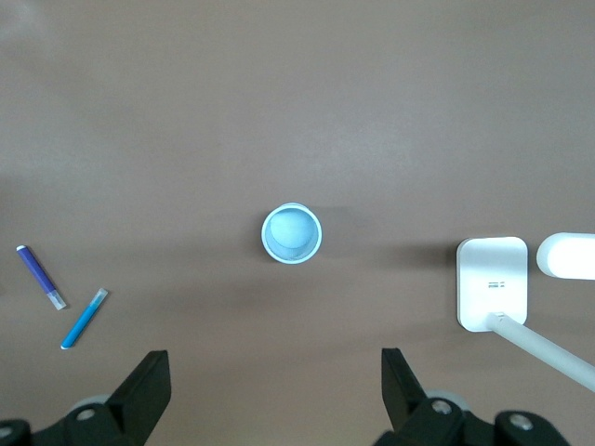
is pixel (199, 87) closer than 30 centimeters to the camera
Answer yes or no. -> no
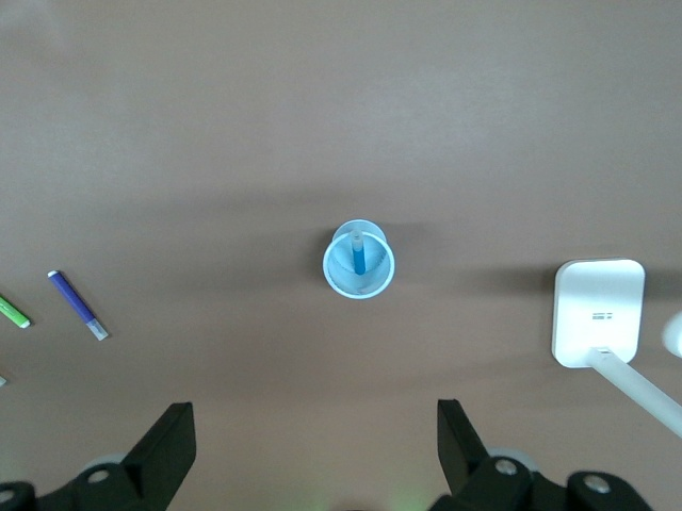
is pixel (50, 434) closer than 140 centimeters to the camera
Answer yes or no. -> yes
